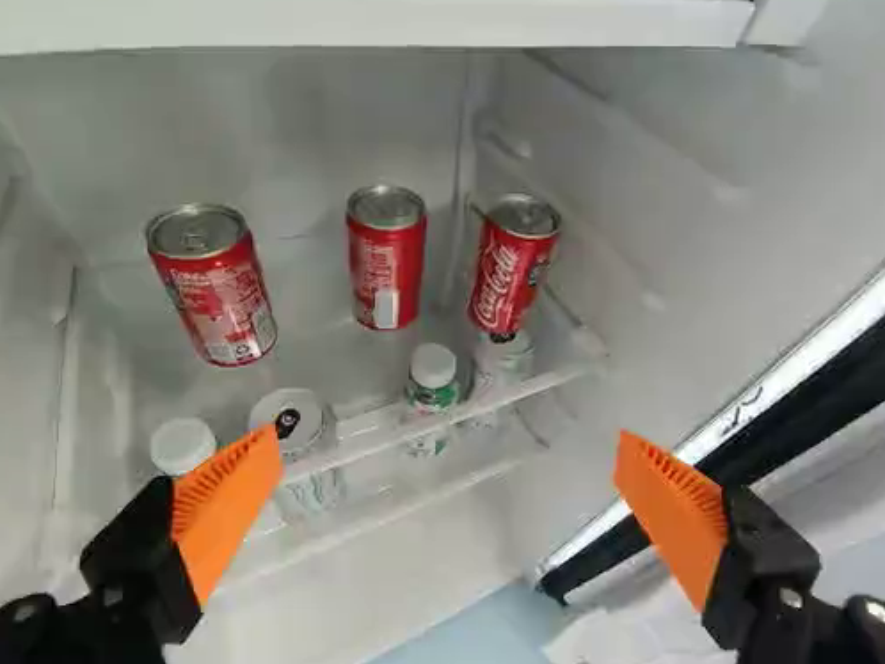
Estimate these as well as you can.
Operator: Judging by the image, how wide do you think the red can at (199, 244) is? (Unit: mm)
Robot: 57 millimetres
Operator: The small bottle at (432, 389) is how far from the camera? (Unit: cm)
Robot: 38.6 centimetres
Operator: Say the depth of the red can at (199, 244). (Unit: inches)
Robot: 9.7 inches
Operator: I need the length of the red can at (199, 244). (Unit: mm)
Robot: 110 millimetres
